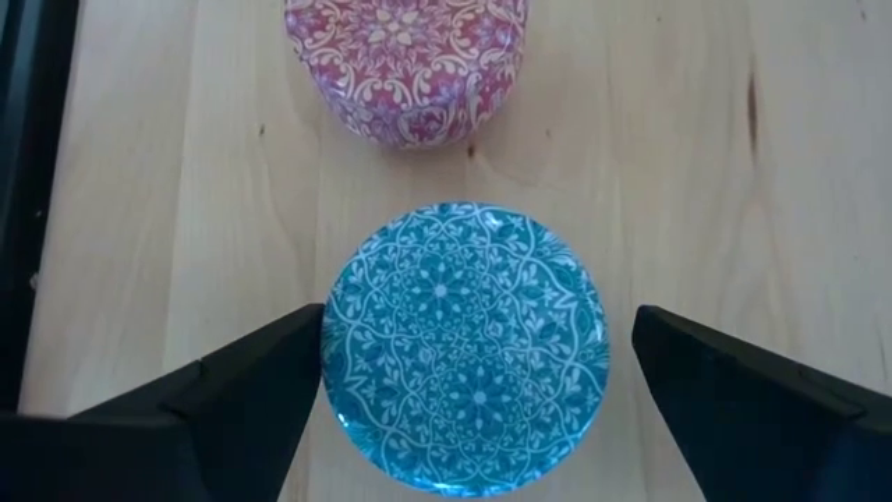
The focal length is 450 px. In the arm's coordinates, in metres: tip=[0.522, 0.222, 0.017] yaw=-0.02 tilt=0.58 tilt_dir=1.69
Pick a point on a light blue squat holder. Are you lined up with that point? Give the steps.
Light blue squat holder: pixel (467, 350)
Where the gripper would land: (487, 327)
Error right in the picture ≈ -0.004 m
Error up in the picture ≈ -0.005 m
Picture right, in the arm's axes = (cos(yaw), sin(yaw)) = (cos(-0.02), sin(-0.02)) = (1.000, -0.020)
Picture up, in the arm's axes = (-sin(yaw), cos(yaw)) = (0.020, 1.000)
Move = error right · picture right + error up · picture up = -0.004 · (1.000, -0.020) + (-0.005) · (0.020, 1.000) = (-0.004, -0.005) m
Target = tip + move = (0.522, 0.222) + (-0.004, -0.005) = (0.518, 0.217) m
Distance to move = √((-0.004)² + (-0.005)²) = 0.006 m
Lined up (within 0.02 m)? 0.006 < 0.02, so yes
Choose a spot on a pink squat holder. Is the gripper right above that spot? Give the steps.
Pink squat holder: pixel (407, 63)
Where the gripper would land: (487, 327)
Error right in the picture ≈ -0.017 m
Error up in the picture ≈ 0.061 m
Picture right, in the arm's axes = (cos(yaw), sin(yaw)) = (cos(-0.02), sin(-0.02)) = (1.000, -0.020)
Picture up, in the arm's axes = (-sin(yaw), cos(yaw)) = (0.020, 1.000)
Move = error right · picture right + error up · picture up = -0.017 · (1.000, -0.020) + 0.061 · (0.020, 1.000) = (-0.016, 0.061) m
Target = tip + move = (0.522, 0.222) + (-0.016, 0.061) = (0.506, 0.283) m
Distance to move = √((-0.016)² + 0.061²) = 0.063 m
Lined up (within 0.02 m)? 0.063 ≥ 0.02, so no
